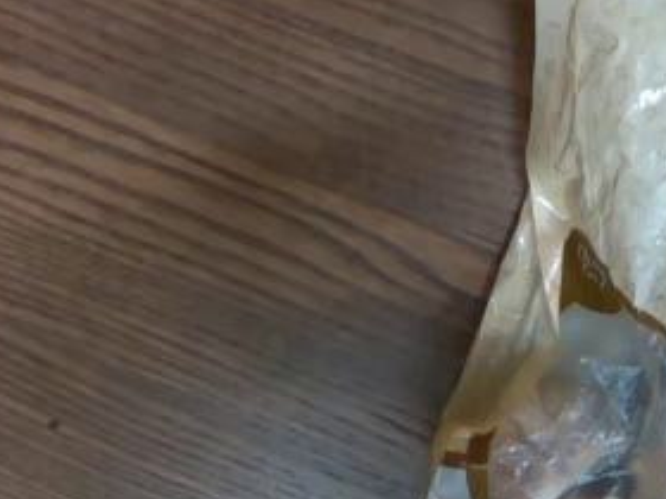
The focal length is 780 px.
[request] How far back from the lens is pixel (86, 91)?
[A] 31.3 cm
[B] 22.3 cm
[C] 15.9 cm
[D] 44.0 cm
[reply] [B] 22.3 cm
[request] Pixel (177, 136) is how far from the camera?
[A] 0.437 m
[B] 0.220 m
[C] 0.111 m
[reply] [B] 0.220 m
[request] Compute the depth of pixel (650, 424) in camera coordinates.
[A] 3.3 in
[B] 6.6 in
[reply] [B] 6.6 in
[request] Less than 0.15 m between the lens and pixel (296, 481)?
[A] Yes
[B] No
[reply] [B] No
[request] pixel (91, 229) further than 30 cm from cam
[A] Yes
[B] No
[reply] [B] No
